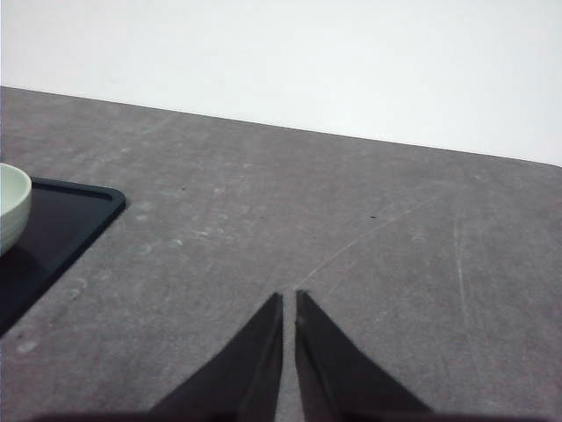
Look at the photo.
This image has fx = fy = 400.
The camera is 223mm above the table.
